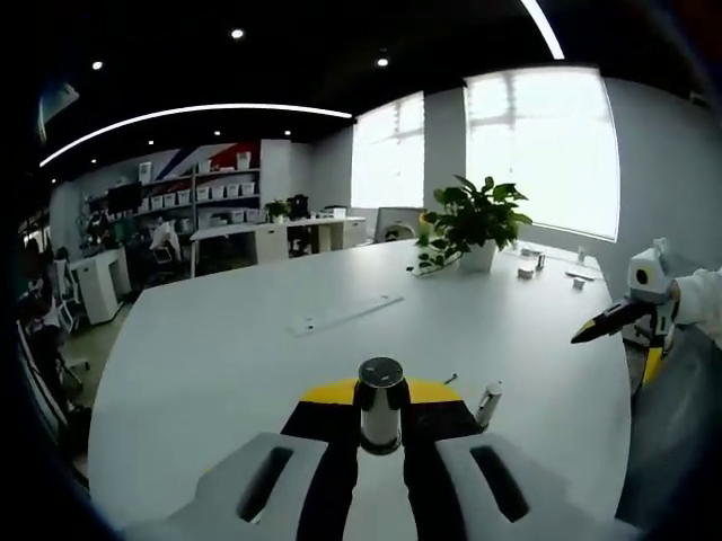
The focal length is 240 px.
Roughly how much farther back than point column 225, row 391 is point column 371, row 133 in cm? 333.2 cm
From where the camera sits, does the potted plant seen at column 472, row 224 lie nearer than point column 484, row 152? yes
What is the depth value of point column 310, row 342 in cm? 40.6 cm
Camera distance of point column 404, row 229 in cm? 200.0 cm
